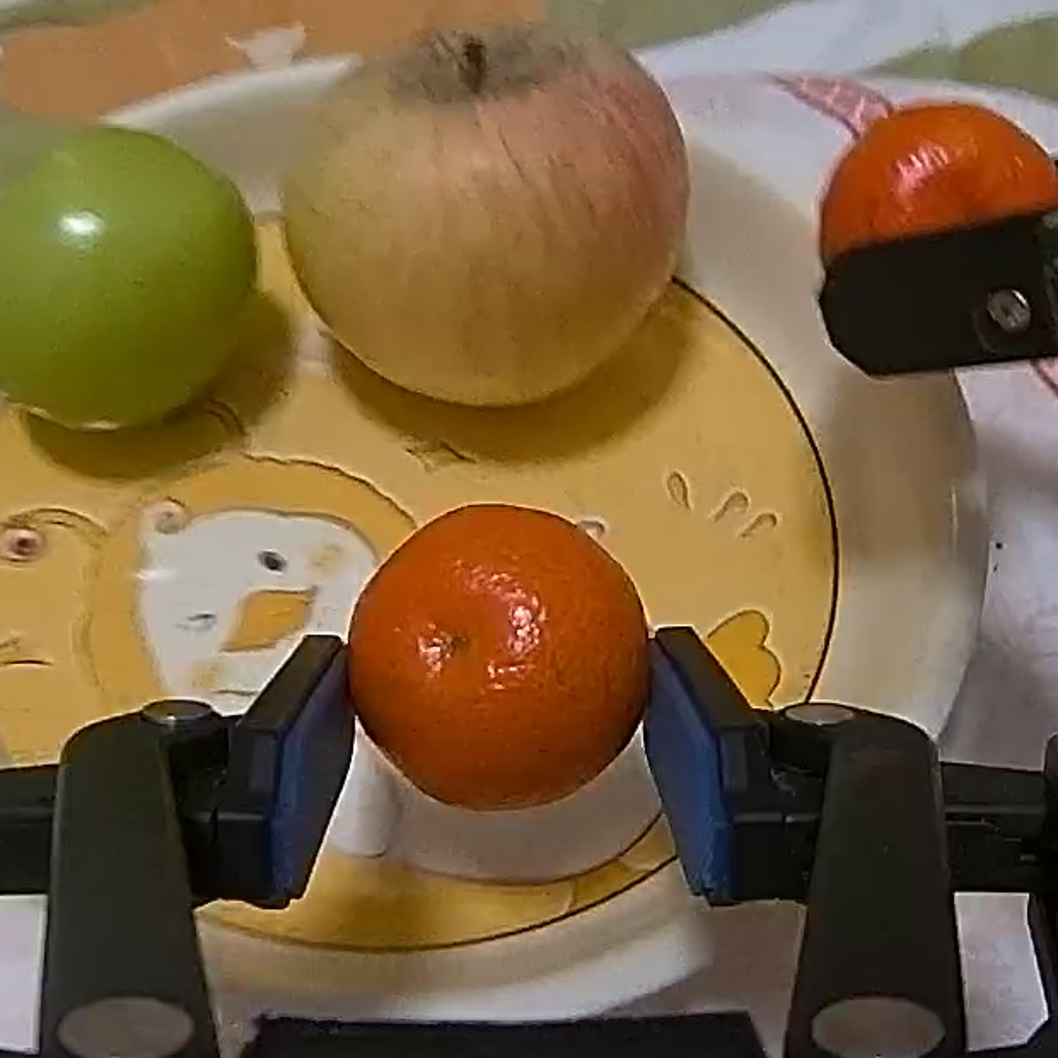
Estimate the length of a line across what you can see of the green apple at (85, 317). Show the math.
Real span ≈ 5.5 cm
Endpoints: (25, 408), (194, 155)
Apparent span = √((194 − 25)² + (408 − 155)²) = 304 px
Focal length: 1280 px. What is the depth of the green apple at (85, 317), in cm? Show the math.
Depth = focal length × real span ÷ apparent span = 1280 × 5.5 ÷ 304 = 23.2 cm
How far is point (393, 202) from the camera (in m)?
0.205
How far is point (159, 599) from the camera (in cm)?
21.6
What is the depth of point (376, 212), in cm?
20.6
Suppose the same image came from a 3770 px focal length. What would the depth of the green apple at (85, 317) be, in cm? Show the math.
Depth = focal length × real span ÷ apparent span = 3770 × 5.5 ÷ 304 = 68.2 cm
